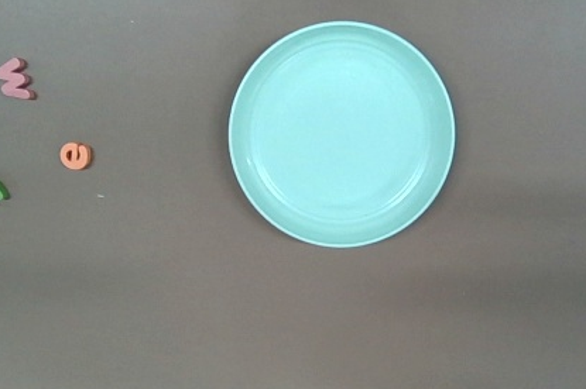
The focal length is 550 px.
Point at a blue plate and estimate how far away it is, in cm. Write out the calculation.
Position in the image: (342, 124)
Endpoints: (262, 213), (422, 54)
Span in pixels = sqrt((422 - 262)^2 + (213 - 54)^2) = 226 px
Physical span ≈ 19.7 cm
Distance from the camera = focal length * physical span / span in pixels = 550 * 19.7 / 226 = 47.9 cm
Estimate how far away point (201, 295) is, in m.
0.546
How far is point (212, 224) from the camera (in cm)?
52.6
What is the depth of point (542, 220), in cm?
52.1
